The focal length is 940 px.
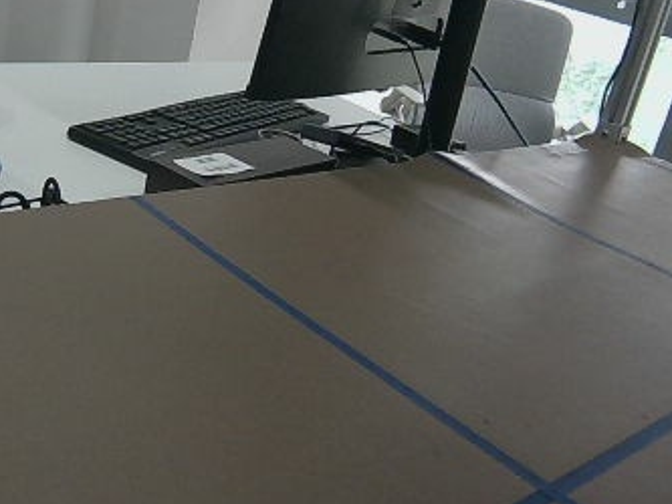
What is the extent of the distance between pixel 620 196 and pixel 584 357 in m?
0.427

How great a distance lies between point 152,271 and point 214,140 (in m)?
0.561

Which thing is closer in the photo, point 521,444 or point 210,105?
point 521,444

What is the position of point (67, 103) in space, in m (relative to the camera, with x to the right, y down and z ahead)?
(-0.363, -0.201, 1.232)

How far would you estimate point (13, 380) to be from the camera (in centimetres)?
49.0

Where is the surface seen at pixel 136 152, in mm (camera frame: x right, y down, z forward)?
(-233, -116, 1072)

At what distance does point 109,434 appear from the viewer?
1.543ft

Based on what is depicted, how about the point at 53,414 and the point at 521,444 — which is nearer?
the point at 53,414

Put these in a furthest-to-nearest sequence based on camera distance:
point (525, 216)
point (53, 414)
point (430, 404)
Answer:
point (525, 216), point (430, 404), point (53, 414)

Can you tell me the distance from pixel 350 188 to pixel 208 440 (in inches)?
17.32

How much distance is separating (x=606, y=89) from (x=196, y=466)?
3.236 feet

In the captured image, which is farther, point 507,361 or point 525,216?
point 525,216

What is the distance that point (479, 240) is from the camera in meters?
0.845

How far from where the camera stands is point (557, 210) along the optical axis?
973mm

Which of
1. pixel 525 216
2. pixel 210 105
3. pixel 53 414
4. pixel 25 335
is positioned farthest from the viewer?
pixel 210 105

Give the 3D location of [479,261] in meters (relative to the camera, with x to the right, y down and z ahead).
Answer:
(0.118, 0.007, 0.801)

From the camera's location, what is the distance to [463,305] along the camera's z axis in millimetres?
715

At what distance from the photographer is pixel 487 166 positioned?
3.464ft

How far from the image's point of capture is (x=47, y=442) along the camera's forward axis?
1.485 feet

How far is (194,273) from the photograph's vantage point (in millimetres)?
655

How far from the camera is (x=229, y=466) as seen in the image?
0.473m

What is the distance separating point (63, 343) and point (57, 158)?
1.817 feet

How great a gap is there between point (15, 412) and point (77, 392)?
39 millimetres
